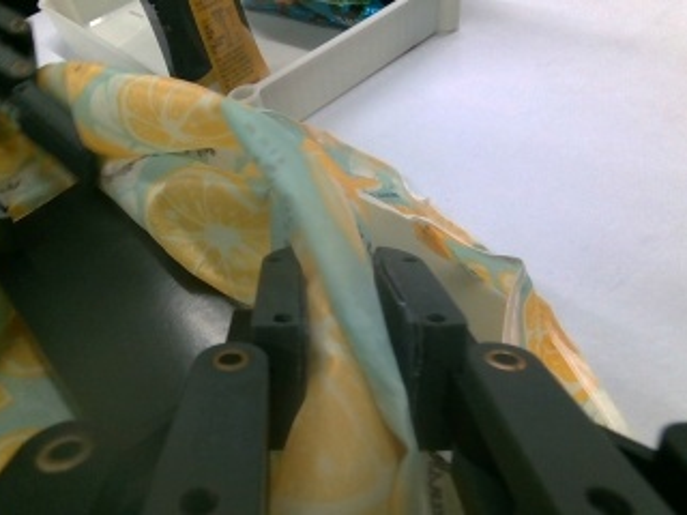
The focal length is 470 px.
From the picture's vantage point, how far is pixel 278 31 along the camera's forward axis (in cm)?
34.7

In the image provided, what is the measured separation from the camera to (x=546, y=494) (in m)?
0.050

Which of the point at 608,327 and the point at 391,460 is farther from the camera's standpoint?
the point at 608,327

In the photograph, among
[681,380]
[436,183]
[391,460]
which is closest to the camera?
[391,460]

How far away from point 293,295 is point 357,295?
1.3 centimetres

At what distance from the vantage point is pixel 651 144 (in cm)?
22.6

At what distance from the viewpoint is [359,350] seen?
0.082m

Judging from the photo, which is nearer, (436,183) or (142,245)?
(142,245)

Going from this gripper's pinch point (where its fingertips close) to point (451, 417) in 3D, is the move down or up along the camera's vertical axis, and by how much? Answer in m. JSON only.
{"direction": "down", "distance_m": 0.019}

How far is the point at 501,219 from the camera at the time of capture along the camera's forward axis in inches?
8.25

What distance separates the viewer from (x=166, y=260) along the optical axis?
155mm

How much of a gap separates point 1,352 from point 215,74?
17.2 cm

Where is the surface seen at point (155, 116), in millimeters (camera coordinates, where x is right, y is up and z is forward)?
(-62, 46, 148)

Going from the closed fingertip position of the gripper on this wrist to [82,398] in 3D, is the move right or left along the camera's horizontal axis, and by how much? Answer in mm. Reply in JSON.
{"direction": "left", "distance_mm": 64}

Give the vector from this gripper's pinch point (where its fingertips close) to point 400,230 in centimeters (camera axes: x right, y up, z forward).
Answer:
(1.8, 1.4, 1.8)

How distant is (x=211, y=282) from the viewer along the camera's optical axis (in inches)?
5.46

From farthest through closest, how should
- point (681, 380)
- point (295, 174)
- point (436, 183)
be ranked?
point (436, 183), point (681, 380), point (295, 174)

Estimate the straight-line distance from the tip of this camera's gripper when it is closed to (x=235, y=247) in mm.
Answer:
43

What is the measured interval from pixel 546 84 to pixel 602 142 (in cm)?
5.4

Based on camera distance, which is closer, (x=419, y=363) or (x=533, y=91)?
(x=419, y=363)

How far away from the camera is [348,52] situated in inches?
10.47

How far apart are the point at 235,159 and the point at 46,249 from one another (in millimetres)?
85

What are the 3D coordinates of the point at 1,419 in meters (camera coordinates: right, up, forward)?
(-0.121, -0.058, 0.153)

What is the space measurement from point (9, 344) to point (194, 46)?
0.169 metres

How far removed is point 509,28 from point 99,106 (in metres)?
0.259

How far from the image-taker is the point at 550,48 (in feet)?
0.939

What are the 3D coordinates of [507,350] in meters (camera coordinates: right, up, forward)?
(0.026, -0.015, 0.077)
